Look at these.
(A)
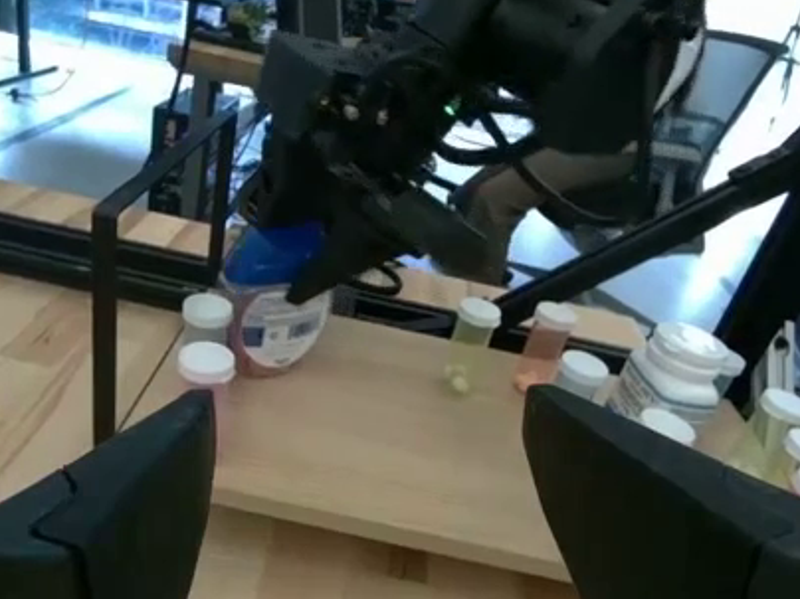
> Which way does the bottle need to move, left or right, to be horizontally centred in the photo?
left
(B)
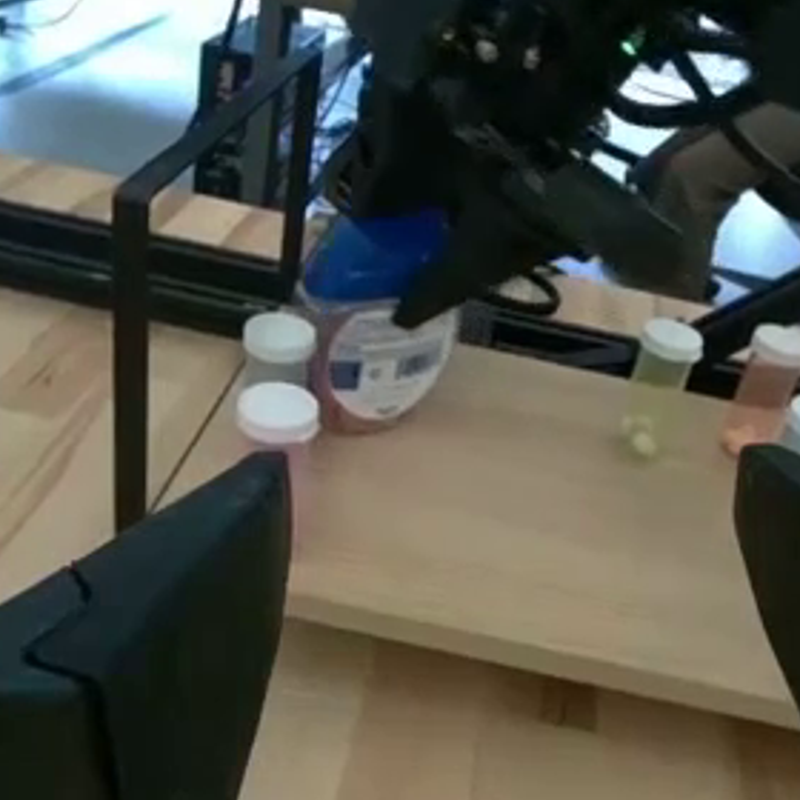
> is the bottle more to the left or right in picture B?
right
